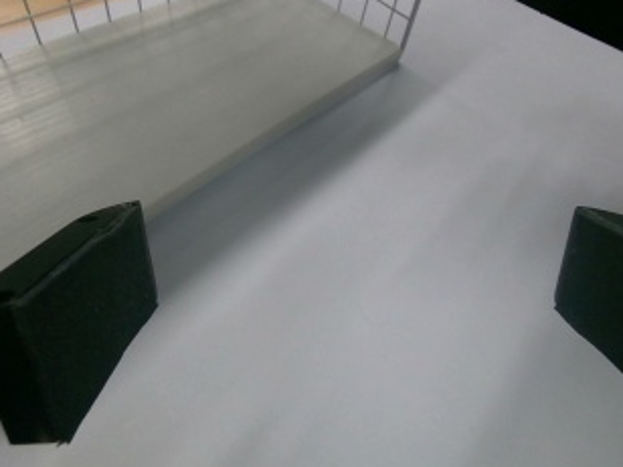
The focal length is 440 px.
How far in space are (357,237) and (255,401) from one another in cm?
10.7

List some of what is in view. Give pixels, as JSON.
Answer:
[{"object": "wire basket", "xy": [201, 81]}]

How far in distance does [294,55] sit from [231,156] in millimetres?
116

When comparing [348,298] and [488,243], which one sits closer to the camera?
[348,298]

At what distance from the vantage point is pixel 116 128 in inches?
10.05

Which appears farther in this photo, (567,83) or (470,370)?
(567,83)

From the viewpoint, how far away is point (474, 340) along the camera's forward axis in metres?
0.224

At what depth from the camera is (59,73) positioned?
0.904 ft

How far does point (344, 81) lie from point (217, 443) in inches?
9.72

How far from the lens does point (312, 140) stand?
0.298 metres

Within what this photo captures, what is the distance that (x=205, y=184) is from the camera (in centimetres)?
25.8

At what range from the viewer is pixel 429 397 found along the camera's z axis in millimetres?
203

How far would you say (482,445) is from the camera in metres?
0.193

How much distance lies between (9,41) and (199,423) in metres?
0.299

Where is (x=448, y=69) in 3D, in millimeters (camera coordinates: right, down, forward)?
(119, -143, 377)

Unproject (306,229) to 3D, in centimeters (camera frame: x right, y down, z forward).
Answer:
(-0.3, -0.2, 25.2)

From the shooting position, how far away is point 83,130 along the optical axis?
251 mm

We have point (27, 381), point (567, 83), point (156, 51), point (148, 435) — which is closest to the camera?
point (27, 381)
